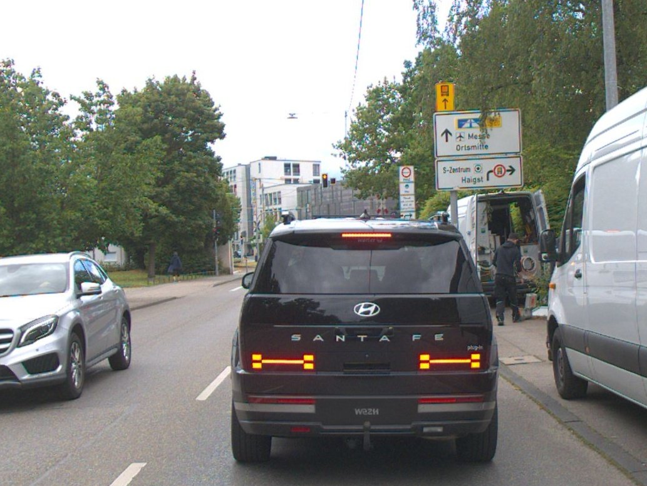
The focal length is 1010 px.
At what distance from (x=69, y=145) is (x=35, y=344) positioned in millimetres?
23449

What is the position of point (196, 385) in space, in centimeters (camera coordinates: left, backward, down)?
(143, -1147, 153)

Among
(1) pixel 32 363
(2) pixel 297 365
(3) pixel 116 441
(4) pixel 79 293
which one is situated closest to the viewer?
(2) pixel 297 365

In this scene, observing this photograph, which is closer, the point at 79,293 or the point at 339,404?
the point at 339,404

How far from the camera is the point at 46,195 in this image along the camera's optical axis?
3266 cm

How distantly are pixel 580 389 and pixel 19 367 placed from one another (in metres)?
5.78

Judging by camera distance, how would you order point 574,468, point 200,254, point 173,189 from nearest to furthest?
point 574,468 < point 173,189 < point 200,254

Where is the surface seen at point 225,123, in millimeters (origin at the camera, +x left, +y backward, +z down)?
(5829, -60705, -6772)

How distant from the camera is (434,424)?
21.0ft

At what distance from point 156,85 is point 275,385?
5609 cm

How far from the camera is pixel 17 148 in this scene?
3191cm

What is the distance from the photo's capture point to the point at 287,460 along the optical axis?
637 cm

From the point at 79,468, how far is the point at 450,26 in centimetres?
2013

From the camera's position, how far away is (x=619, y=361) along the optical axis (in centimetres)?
789

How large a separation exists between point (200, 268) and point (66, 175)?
39.7 metres

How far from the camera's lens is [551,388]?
1075cm

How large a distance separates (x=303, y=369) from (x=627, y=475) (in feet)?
7.77

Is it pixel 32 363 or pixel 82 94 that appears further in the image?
pixel 82 94

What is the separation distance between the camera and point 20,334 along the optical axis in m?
10.7

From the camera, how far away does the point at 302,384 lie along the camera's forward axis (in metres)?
6.44

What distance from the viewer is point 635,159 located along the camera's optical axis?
24.6ft

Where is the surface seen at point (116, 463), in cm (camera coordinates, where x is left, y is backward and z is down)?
(147, -729, 149)

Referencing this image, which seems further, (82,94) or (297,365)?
(82,94)
